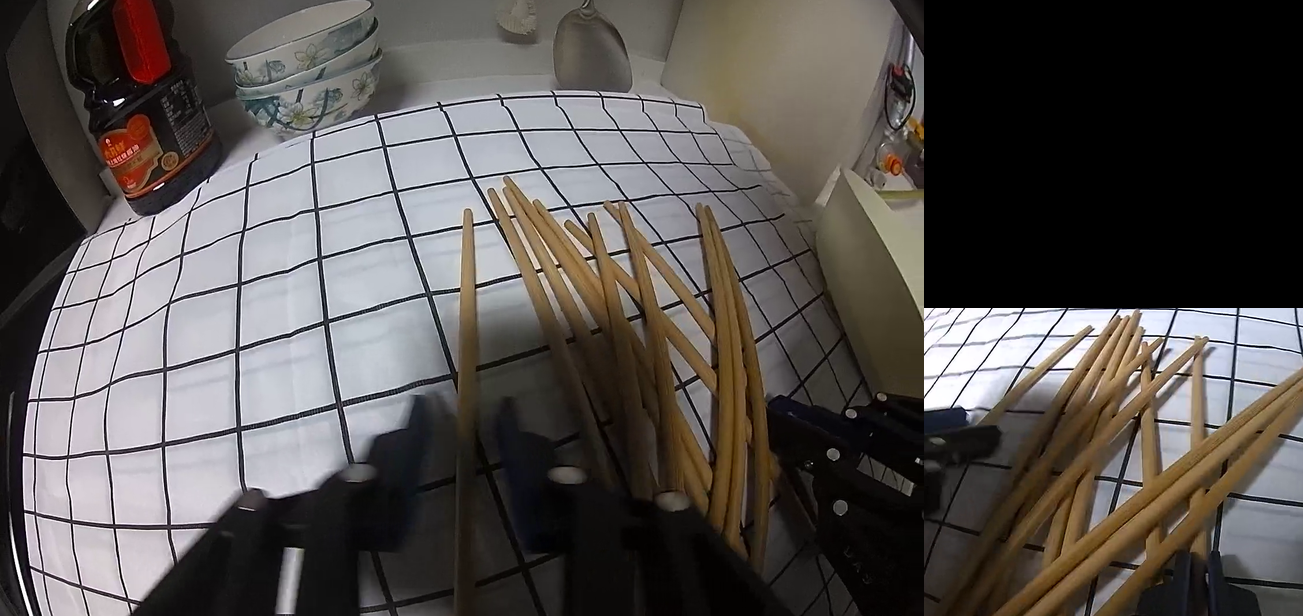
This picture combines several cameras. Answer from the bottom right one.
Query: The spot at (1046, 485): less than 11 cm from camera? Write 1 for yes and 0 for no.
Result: 0
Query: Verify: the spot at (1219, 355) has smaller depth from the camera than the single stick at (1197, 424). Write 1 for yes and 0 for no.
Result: 0
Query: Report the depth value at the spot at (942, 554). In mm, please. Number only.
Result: 150
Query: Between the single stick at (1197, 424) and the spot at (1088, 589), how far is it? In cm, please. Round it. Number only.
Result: 10
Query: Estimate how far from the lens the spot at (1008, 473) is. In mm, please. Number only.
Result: 168
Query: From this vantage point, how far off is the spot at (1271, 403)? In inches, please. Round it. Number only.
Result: 6
